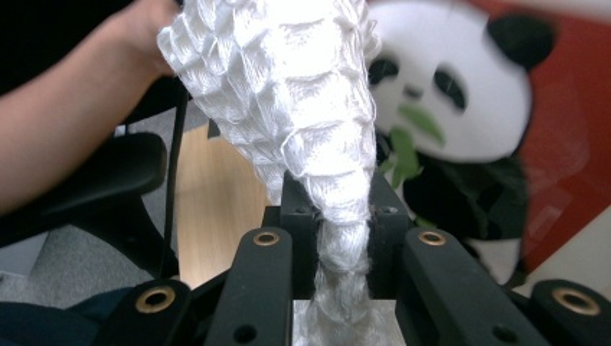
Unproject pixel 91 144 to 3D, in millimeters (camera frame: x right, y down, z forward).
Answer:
(-218, -29, 318)

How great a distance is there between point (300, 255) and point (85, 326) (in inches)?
14.85

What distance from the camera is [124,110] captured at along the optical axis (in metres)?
0.303

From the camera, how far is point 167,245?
0.467 metres

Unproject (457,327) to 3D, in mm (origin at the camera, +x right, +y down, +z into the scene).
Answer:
(24, 24, 49)

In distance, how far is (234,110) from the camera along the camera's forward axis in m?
0.111

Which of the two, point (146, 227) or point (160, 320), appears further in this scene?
point (146, 227)

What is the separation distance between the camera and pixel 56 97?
0.278 metres

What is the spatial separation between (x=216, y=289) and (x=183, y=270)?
0.347m

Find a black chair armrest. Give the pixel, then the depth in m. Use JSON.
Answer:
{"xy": [94, 179], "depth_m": 0.334}

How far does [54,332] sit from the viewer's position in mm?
307

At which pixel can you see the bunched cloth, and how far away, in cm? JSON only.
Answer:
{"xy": [288, 87], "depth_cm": 7.7}

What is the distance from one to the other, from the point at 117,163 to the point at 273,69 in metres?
0.334

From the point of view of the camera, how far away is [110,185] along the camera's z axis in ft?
1.075

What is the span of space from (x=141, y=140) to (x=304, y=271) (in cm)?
34.7

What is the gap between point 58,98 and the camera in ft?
0.914

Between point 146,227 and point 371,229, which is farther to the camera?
point 146,227

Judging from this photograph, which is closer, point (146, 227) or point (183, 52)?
point (183, 52)

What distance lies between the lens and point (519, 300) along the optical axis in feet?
0.198
